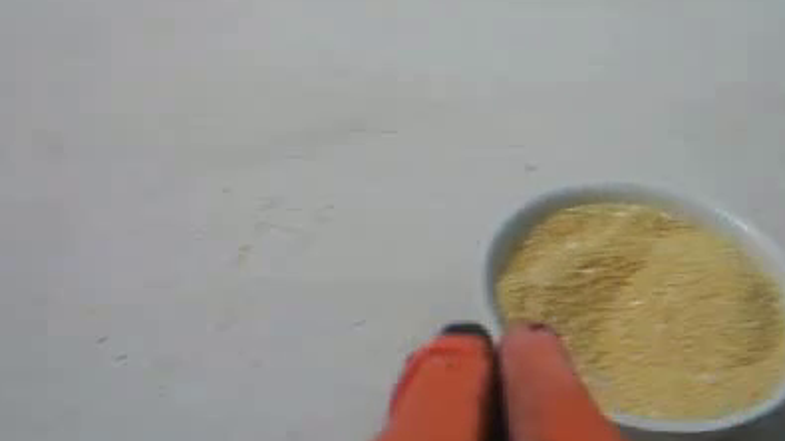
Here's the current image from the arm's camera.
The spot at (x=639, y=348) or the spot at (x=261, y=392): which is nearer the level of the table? spot at (x=261, y=392)
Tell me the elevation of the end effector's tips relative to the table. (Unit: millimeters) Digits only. 228
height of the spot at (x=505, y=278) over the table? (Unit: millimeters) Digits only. 49
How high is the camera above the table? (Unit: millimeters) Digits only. 326
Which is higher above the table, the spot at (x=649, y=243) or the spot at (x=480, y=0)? spot at (x=649, y=243)
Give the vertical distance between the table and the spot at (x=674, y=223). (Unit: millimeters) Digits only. 47
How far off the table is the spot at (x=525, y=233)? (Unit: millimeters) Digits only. 50
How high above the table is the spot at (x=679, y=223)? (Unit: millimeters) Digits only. 47
